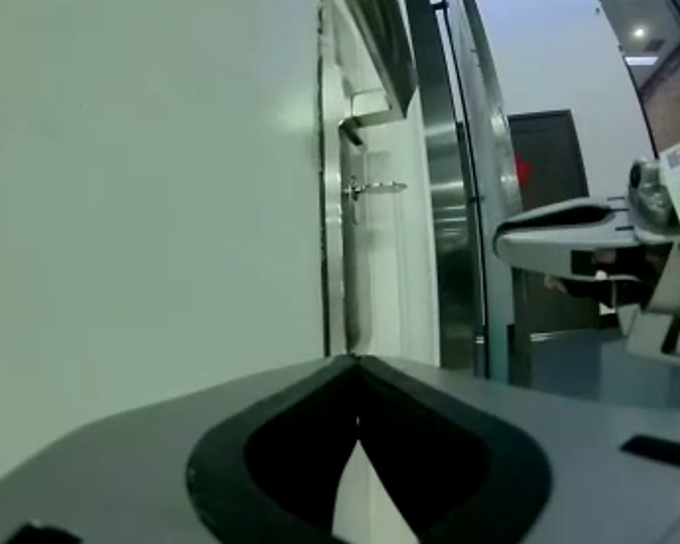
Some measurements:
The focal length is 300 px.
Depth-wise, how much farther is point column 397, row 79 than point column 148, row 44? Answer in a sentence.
Point column 397, row 79 sits deeper in the scene than point column 148, row 44, by 8.7 cm.
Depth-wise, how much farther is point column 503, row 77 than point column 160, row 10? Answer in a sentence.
Point column 503, row 77 sits deeper in the scene than point column 160, row 10, by 255.3 cm.
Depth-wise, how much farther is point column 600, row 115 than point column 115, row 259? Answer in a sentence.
Point column 600, row 115 sits deeper in the scene than point column 115, row 259, by 228.2 cm.
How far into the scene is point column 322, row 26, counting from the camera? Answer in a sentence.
Along the camera's viewing axis, point column 322, row 26 is 19.2 cm out.
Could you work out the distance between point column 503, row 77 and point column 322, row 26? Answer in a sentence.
The distance of point column 503, row 77 from point column 322, row 26 is about 365.2 cm.
